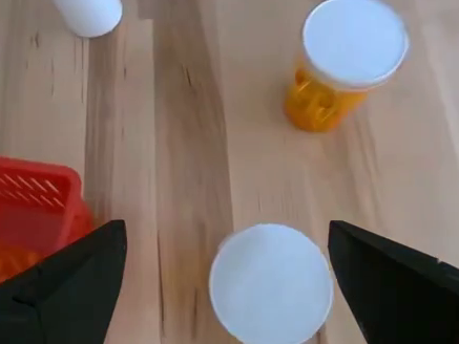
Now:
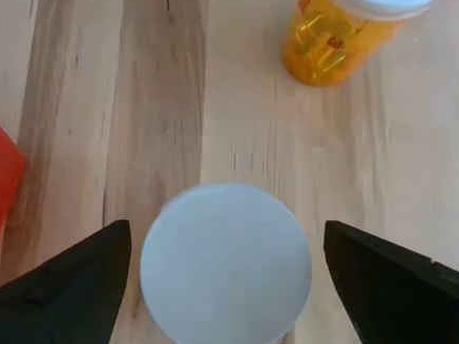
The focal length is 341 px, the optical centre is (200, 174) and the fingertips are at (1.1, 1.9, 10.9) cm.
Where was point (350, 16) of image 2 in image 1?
[331, 88]
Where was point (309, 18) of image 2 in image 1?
[301, 83]
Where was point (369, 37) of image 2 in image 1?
[348, 100]
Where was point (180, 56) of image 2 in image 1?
[204, 120]
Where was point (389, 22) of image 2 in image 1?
[360, 92]
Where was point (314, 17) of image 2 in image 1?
[305, 82]
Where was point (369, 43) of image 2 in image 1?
[349, 104]
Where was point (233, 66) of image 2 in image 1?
[248, 123]
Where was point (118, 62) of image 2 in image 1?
[155, 130]
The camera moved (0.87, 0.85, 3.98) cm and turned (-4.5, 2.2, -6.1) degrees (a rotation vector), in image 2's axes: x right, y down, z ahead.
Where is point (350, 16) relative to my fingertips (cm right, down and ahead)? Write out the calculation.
In image 1: (331, 88)
Lens distortion: small
With the camera's turn undone = (331, 88) rotated by (4.5, -2.2, 6.1) degrees = (329, 74)
Shift in y = 74 - 16 = 58 px
Pixels from centre = 74 - 174 = -100 px
Depth = (focal length * move down - pixels from centre * move ahead) / shift = (341 * 0.85 - (-100) * 3.98) / 58 = (289.85 - (-398)) / 58 = 687.85 / 58 = 11.9 cm
Right of the camera = (x - centre x) * depth / focal length = (350 - 200) * 11.9 / 341 = 5.2 cm
Down from the camera = (y - centre y) * depth / focal length = (16 - 174) * 11.9 / 341 = -5.5 cm
Offset = (right, down, depth) - fingertips = (5.2, -5.5, 11.9) - (1.1, 1.9, 10.9) = (4.1, -7.4, 1.0) cm
Between the fingers? no
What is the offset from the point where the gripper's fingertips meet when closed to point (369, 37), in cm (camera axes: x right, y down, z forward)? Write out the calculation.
In image 1: (348, 100)
Lens distortion: small
With the camera's turn undone = (348, 100) rotated by (4.5, -2.2, 6.1) degrees = (344, 89)
Shift in y = 89 - 37 = 52 px
Pixels from centre = 89 - 174 = -85 px
Depth = (focal length * move down - pixels from centre * move ahead) / shift = (341 * 0.85 - (-85) * 3.98) / 52 = (289.85 - (-338.3)) / 52 = 628.15 / 52 = 12.1 cm
Right of the camera = (x - centre x) * depth / focal length = (369 - 200) * 12.1 / 341 = 6.0 cm
Down from the camera = (y - centre y) * depth / focal length = (37 - 174) * 12.1 / 341 = -4.9 cm
Offset = (right, down, depth) - fingertips = (6.0, -4.9, 12.1) - (1.1, 1.9, 10.9) = (4.9, -6.8, 1.2) cm
Between the fingers? no
